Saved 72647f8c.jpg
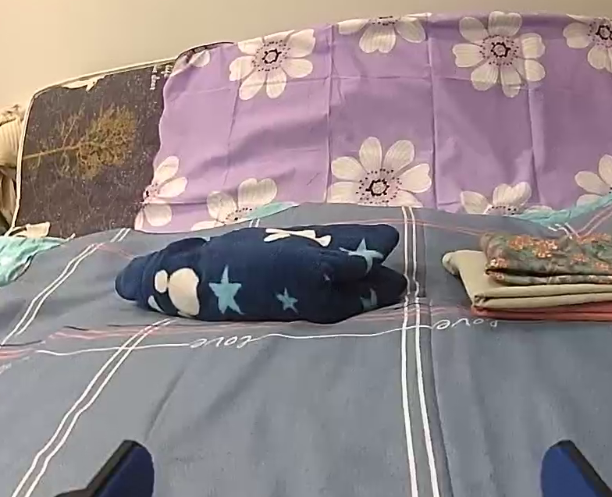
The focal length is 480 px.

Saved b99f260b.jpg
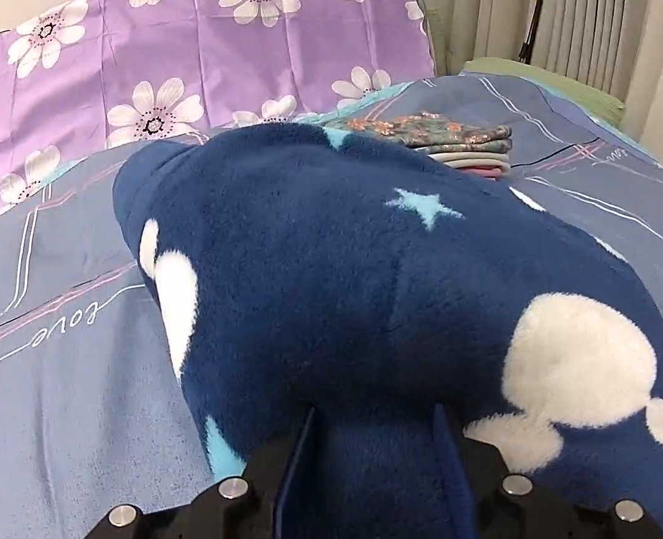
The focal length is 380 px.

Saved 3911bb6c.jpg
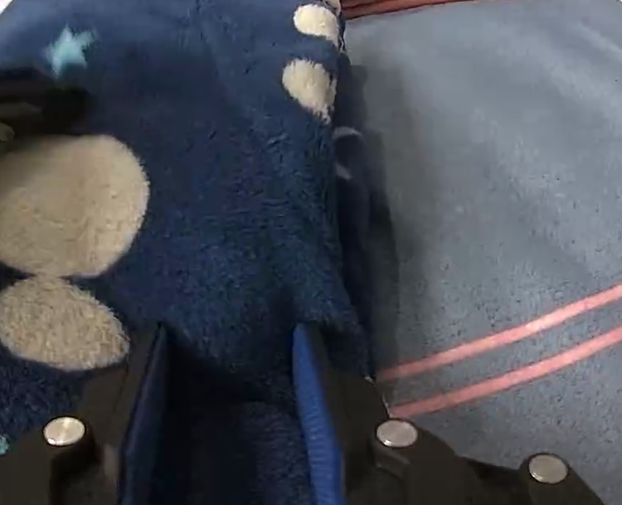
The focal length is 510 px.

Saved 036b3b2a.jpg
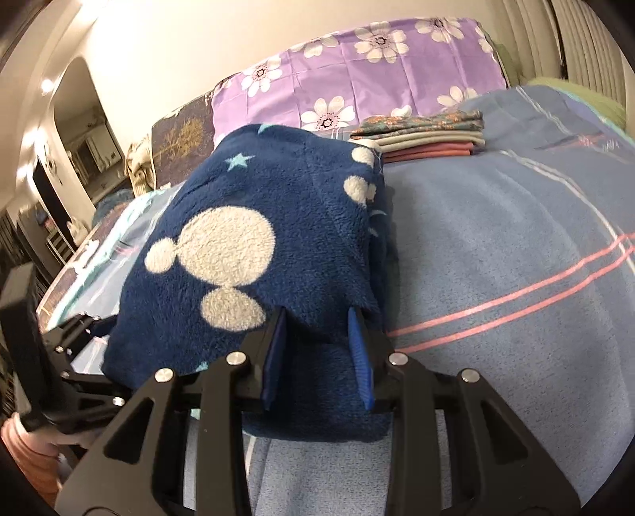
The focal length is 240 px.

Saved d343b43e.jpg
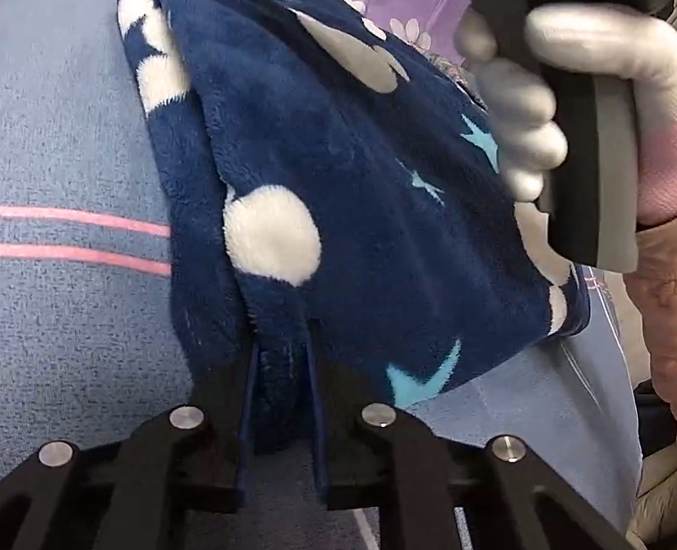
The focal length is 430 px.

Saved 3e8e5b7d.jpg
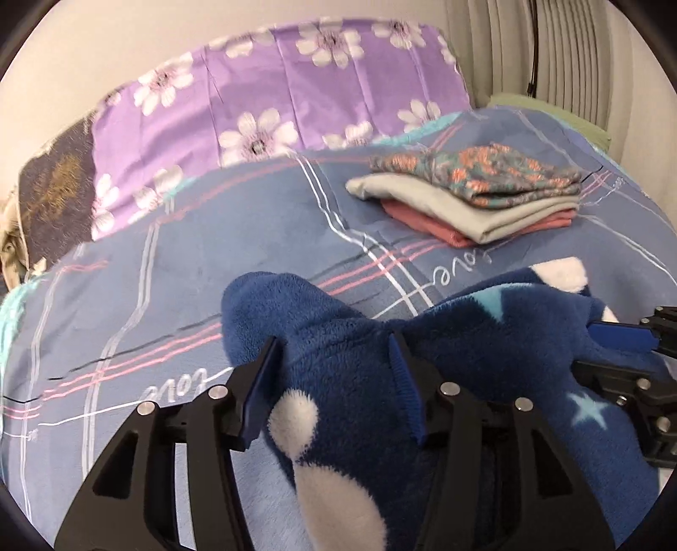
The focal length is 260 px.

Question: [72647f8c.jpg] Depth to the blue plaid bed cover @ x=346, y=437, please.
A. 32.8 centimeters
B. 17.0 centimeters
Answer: A

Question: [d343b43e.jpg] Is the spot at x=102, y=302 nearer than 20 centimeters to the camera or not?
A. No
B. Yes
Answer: B

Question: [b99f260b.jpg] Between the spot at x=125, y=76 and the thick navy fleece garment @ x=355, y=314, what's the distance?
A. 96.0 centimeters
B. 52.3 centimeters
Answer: A

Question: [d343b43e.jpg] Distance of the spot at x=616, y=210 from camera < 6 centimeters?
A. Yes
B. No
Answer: B

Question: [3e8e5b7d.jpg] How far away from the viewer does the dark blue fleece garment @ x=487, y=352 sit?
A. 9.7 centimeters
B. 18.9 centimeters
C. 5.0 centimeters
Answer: A

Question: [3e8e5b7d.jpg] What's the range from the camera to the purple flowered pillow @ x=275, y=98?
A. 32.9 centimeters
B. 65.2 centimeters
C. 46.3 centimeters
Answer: B

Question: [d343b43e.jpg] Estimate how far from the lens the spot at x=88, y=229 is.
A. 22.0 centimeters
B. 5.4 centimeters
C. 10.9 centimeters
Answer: C

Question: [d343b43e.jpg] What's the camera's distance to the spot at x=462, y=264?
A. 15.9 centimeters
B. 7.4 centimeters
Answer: A

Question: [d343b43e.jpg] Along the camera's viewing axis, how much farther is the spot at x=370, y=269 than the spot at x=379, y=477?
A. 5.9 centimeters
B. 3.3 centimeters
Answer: A

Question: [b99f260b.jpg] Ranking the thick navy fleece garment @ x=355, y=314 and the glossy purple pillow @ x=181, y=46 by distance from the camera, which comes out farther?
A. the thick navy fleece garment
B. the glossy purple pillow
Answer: B

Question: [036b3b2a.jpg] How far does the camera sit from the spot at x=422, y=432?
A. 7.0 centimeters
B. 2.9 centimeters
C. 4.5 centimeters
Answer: C

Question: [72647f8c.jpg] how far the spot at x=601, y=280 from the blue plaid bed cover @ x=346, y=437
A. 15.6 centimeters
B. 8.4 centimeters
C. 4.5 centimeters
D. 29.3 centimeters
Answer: D

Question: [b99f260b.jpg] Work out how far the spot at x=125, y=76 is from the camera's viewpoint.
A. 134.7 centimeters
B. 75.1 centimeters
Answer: B

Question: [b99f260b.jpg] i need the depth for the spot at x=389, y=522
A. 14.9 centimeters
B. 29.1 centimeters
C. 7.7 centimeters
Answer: C

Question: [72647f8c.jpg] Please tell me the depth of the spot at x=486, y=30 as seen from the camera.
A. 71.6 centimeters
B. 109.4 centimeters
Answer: B

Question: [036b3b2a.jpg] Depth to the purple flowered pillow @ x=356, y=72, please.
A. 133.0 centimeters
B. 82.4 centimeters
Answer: B

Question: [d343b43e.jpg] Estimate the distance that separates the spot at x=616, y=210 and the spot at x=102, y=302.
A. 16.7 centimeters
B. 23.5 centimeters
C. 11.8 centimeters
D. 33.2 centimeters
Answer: A

